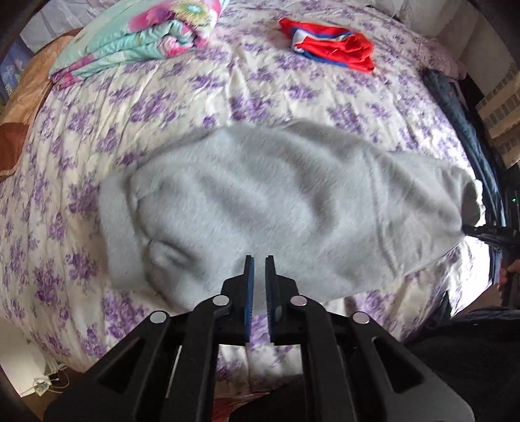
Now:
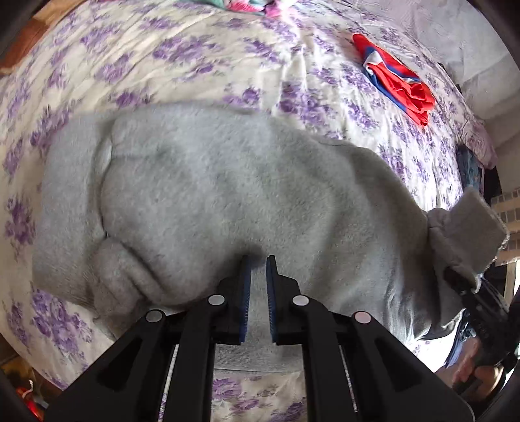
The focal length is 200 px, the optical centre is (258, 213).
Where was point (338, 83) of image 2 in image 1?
[275, 76]
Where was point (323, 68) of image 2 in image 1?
[259, 69]
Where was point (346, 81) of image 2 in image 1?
[281, 70]
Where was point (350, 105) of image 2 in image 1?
[289, 88]
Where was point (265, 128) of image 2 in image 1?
[222, 141]
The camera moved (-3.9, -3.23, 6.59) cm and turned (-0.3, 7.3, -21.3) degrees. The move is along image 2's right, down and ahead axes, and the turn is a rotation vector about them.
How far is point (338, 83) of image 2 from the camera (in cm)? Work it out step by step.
Match in image 1: (275, 76)
Lens distortion: too large to triangulate
Estimated depth ~ 22.8 cm
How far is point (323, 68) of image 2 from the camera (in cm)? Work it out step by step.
Match in image 1: (259, 69)
Lens distortion: too large to triangulate
Estimated depth ~ 22.5 cm
